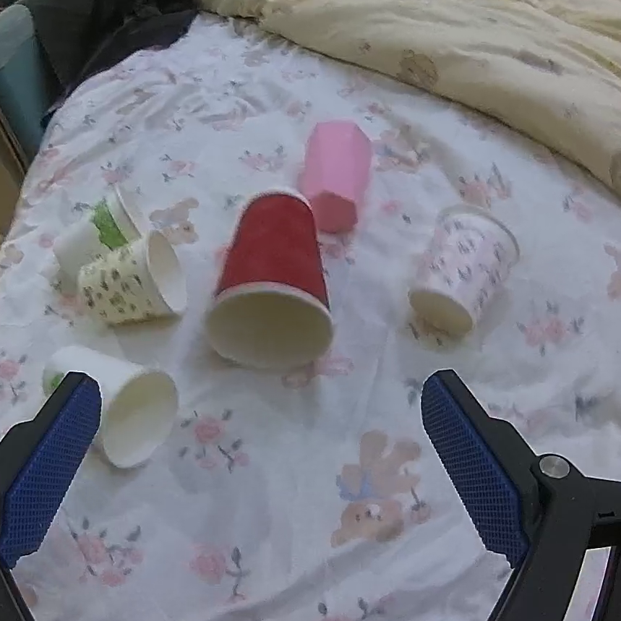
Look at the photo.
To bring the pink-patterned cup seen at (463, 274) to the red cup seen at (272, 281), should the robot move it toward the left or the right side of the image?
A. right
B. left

B

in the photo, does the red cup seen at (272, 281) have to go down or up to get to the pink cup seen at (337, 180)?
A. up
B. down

A

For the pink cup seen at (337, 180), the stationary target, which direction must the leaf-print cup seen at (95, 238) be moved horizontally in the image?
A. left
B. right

B

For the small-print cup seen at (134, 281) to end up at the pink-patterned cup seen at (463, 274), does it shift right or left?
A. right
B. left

A

